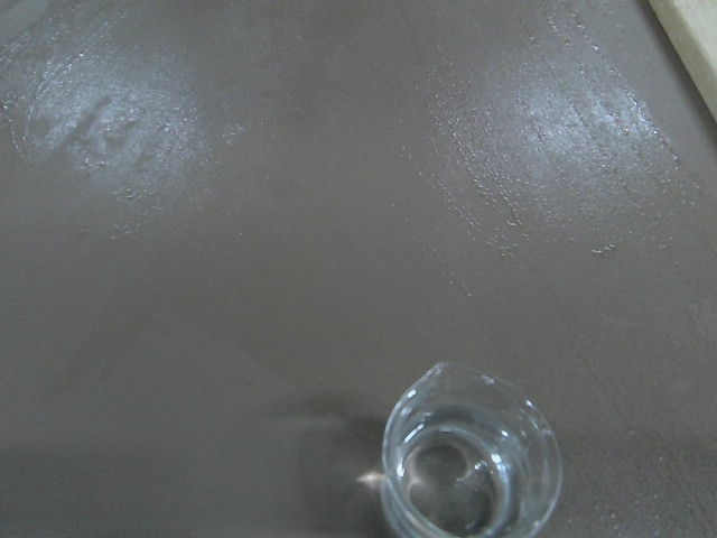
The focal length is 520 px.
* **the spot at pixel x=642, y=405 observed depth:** 217mm
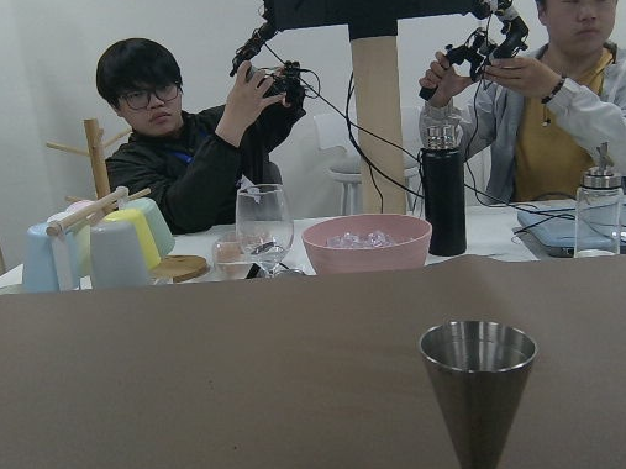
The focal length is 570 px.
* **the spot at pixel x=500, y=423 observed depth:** 233mm
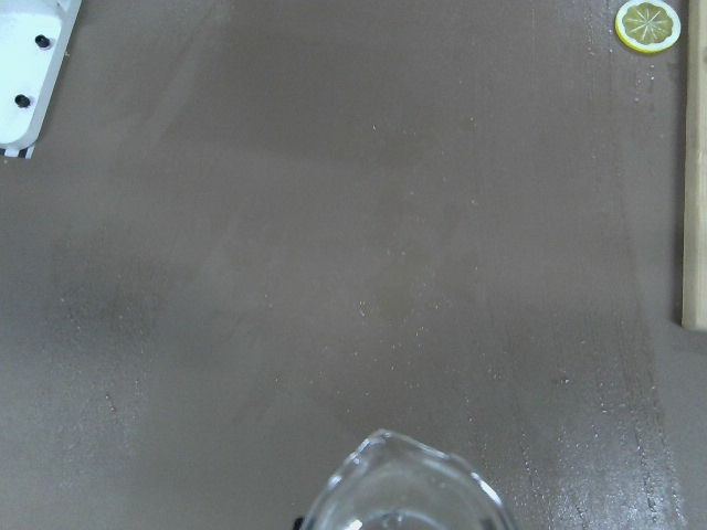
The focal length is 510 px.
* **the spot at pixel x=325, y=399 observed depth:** 407mm
